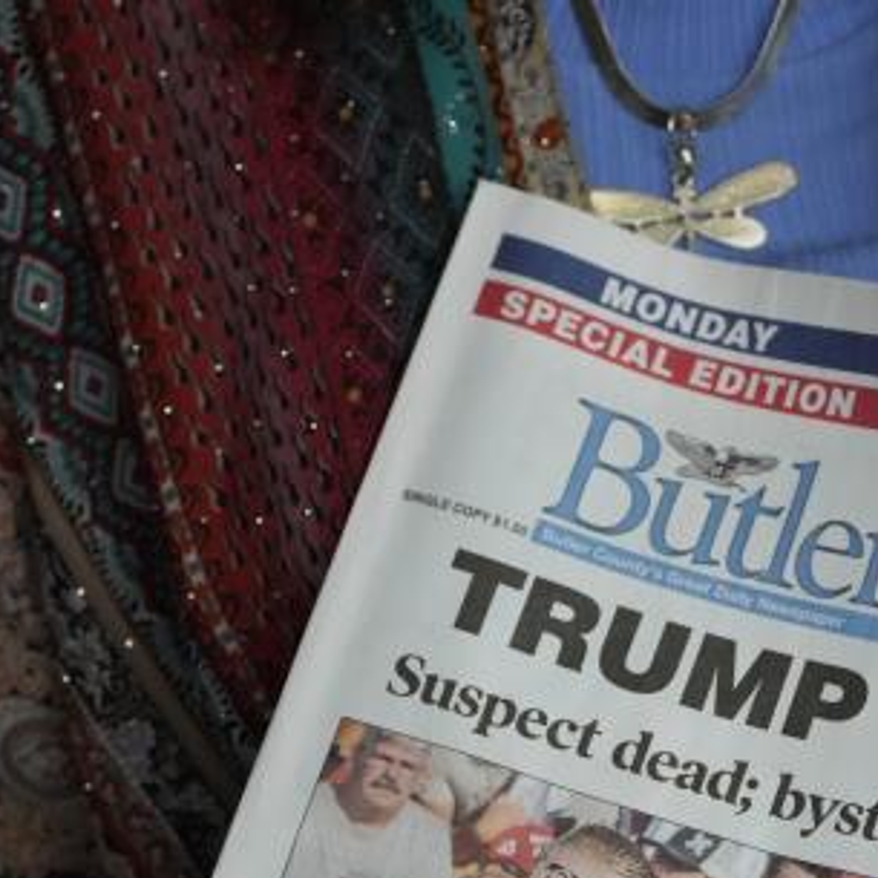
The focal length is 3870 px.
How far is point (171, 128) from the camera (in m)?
1.115
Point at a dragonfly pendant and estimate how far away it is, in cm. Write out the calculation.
Position in the image: (700, 208)
Edges: (591, 211), (795, 185)
Span in pixels = √((795 - 591)² + (211 - 185)²) = 206 px
Physical span ≈ 6.1 cm
Distance = focal length × physical span / span in pixels = 3870 × 6.1 / 206 = 114.6 cm
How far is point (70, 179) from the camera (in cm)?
111.7
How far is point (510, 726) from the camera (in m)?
1.043
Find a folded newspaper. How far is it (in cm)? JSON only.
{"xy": [790, 775], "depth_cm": 104.3}
